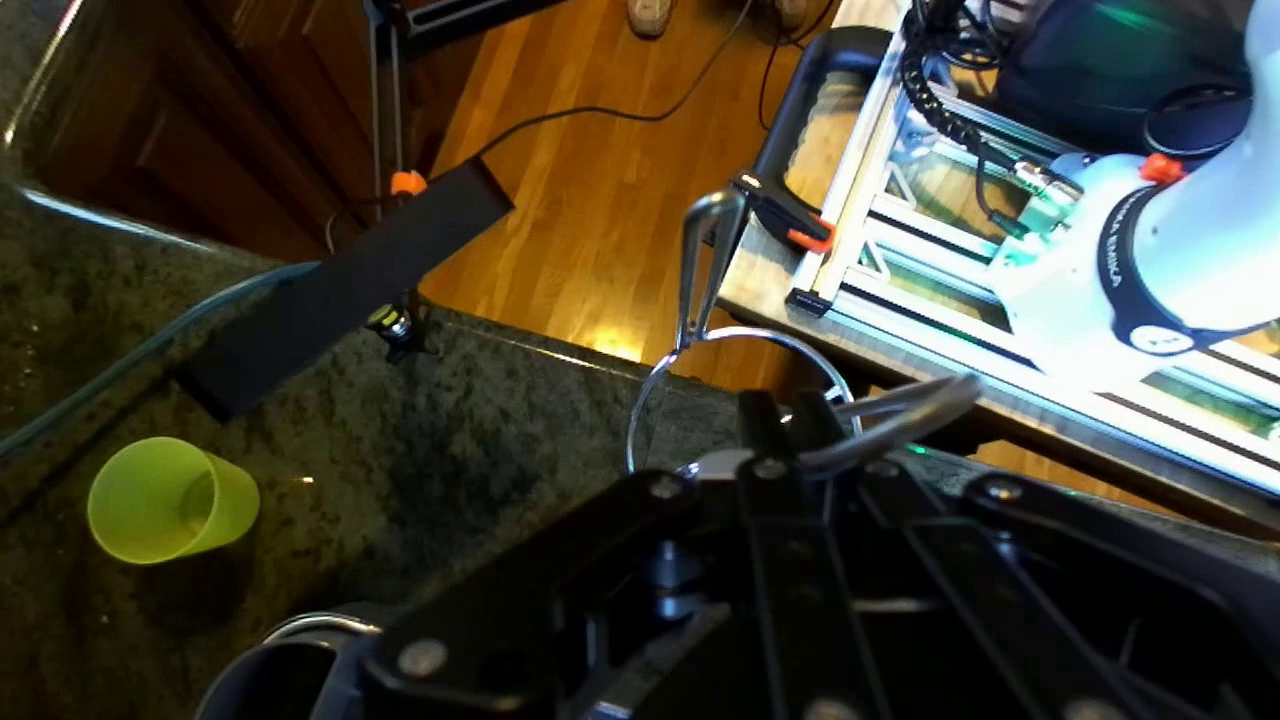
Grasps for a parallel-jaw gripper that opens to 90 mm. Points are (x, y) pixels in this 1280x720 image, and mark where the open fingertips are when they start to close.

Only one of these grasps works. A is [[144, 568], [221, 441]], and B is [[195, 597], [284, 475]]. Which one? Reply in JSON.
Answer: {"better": "A", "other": "slips"}

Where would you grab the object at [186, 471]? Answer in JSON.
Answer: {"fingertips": [[165, 573], [196, 433]]}

